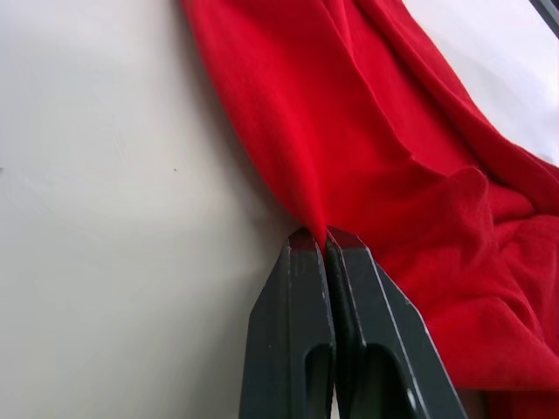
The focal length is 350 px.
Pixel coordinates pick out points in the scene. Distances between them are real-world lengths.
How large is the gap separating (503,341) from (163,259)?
0.292 feet

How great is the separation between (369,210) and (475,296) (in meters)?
0.04

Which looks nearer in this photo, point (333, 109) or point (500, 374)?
point (500, 374)

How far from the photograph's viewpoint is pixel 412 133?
0.16m

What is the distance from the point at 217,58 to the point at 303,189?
48 millimetres

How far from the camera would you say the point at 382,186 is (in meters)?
0.11

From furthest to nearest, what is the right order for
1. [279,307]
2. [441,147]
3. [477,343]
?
[441,147] > [477,343] > [279,307]

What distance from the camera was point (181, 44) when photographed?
116 mm

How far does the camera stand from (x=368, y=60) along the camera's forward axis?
6.17 inches

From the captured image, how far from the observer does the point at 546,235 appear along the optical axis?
0.455ft

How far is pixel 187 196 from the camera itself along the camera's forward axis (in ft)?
0.31

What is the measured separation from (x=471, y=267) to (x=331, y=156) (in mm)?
52

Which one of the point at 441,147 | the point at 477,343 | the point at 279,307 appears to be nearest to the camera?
the point at 279,307

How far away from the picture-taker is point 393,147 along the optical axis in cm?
11.5

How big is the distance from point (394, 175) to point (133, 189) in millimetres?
76

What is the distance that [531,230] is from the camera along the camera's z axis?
0.14 m

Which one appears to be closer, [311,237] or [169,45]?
[311,237]

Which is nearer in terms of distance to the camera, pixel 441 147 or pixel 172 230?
pixel 172 230

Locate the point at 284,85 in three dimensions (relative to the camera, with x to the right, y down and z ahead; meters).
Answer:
(0.001, -0.040, 0.112)

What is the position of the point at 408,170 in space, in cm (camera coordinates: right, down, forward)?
(4.1, -1.2, 11.0)

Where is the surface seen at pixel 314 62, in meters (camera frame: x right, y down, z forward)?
(0.012, -0.051, 0.120)

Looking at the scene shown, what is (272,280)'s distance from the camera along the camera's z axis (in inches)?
2.70

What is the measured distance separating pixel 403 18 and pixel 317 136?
5.32 inches
